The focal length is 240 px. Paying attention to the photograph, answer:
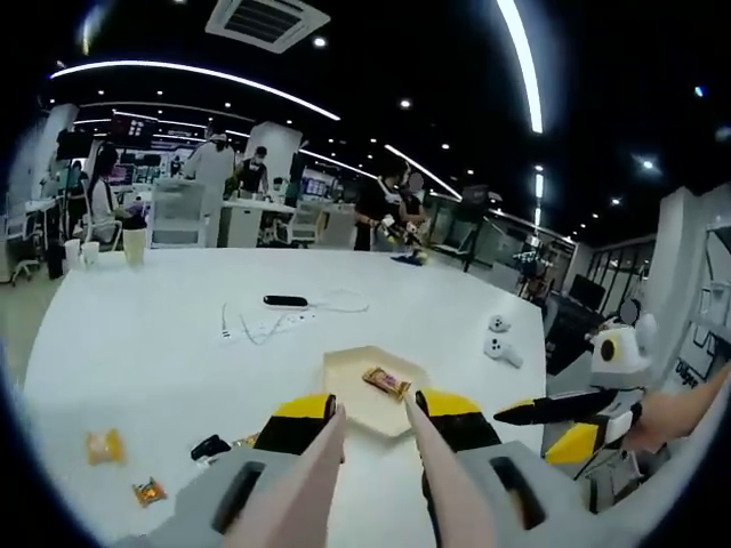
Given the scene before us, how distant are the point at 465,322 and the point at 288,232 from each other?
2.524 m

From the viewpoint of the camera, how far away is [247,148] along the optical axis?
4.467 meters

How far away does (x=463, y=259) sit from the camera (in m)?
2.162

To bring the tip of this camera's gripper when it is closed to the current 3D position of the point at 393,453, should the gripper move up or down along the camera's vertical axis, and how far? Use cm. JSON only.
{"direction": "down", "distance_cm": 18.9}

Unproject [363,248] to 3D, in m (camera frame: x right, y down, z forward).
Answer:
(-0.055, -0.238, 1.758)

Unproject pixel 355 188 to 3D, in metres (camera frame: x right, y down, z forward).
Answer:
(-0.373, -2.218, 5.533)

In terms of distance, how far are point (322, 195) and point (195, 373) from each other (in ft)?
17.945

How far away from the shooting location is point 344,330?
56.5 cm

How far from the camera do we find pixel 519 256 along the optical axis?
4.661m

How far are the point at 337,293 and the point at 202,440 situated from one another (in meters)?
0.604

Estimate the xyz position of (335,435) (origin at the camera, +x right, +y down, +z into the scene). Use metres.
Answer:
(-0.014, 0.059, 0.078)

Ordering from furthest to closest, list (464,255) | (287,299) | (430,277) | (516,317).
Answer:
(464,255) → (430,277) → (516,317) → (287,299)

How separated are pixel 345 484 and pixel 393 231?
1628 mm

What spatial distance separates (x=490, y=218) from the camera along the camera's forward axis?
5.134 m

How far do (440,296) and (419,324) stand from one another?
0.391 meters

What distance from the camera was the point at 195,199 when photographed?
4.253 feet

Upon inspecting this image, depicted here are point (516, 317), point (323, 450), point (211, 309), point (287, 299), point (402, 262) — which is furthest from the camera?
point (402, 262)

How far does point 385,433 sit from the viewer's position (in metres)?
0.277

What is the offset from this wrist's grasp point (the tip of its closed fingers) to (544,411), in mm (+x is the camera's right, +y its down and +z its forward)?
(185, 87, 54)

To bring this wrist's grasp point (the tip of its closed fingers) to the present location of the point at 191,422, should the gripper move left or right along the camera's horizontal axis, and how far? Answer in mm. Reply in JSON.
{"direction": "left", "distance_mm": 229}

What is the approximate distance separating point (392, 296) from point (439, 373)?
43.9cm

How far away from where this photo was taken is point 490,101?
7.022 ft

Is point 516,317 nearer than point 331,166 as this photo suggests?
Yes

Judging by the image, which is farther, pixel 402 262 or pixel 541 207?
pixel 541 207

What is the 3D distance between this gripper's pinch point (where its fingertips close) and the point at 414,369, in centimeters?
35.3

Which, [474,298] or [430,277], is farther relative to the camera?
[430,277]

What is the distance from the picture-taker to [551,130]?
6.678 feet
